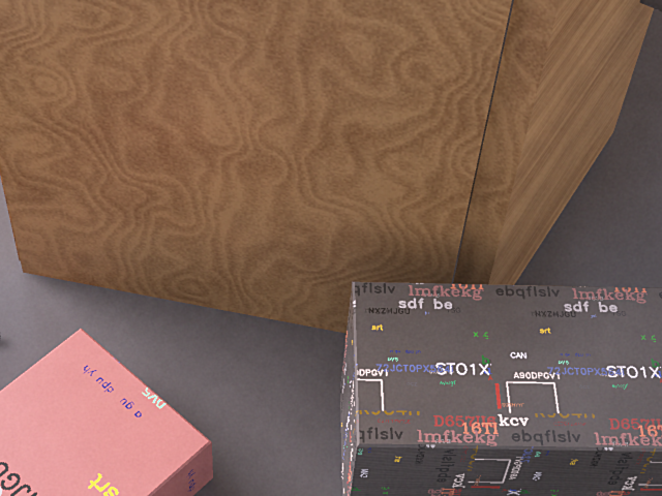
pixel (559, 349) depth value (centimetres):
46.6
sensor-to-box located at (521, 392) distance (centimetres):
45.5
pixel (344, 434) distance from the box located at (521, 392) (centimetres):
7.9
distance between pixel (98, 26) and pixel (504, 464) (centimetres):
20.0
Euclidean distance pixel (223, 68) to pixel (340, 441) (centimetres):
16.2
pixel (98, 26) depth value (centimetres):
44.2
